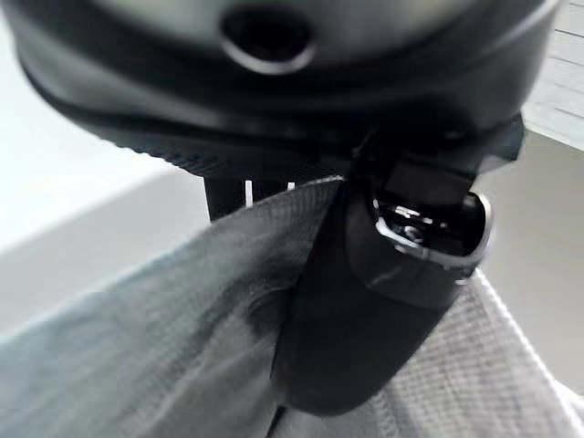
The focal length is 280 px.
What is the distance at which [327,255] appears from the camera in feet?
0.230

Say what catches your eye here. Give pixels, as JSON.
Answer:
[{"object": "cloth", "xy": [165, 366]}]

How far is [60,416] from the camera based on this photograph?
0.293 feet

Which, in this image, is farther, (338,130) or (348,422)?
(348,422)

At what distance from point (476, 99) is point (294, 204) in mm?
50

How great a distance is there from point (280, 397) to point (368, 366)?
0.119ft

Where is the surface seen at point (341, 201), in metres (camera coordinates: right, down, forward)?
(0.009, -0.007, 0.067)

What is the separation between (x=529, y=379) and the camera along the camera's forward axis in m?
0.072

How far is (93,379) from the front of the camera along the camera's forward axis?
0.093m

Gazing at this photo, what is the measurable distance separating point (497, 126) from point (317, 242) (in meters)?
0.049

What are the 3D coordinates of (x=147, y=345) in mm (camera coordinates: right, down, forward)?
(-52, 38, 92)

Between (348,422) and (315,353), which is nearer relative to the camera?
(315,353)

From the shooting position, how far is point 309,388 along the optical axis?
0.273 feet

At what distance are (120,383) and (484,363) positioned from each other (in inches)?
4.60

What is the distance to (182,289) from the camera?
0.083 m

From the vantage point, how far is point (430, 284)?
2.42 inches

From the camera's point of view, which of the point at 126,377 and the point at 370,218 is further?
the point at 126,377

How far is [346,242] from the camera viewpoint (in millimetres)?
65
